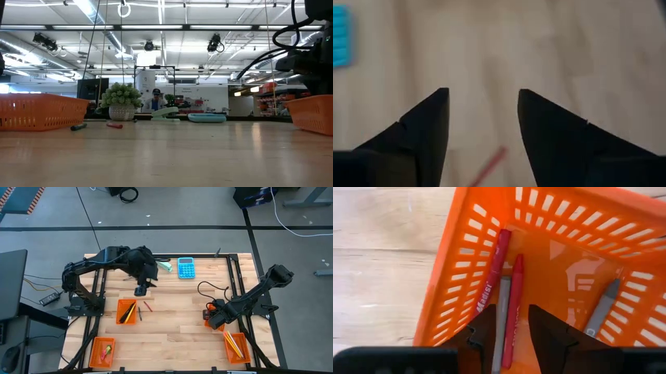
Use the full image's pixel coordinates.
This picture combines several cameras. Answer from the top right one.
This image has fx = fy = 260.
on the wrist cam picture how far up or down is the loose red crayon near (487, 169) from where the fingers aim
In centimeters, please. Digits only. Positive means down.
24.0
